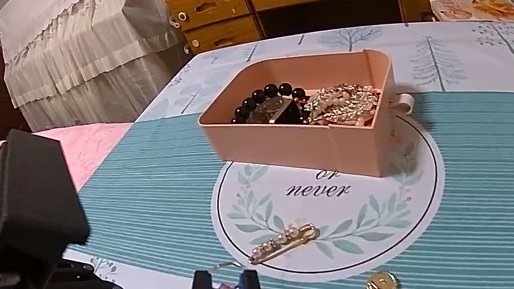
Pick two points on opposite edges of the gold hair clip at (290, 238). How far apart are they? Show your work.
Real size ~ 5.4 cm
Edge pixels: (249, 257), (315, 227)
Apparent size = sqrt((315 - 249)**2 + (257 - 227)**2) = 72 px
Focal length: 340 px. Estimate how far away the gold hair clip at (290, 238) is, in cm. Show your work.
Depth = focal length * real size / apparent size = 340 * 5.4 / 72 = 25.5 cm
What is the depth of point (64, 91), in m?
1.690
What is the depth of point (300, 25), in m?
1.115
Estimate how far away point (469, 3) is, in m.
0.589
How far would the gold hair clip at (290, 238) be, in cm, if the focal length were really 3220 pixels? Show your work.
Depth = focal length * real size / apparent size = 3220 * 5.4 / 72 = 241.5 cm
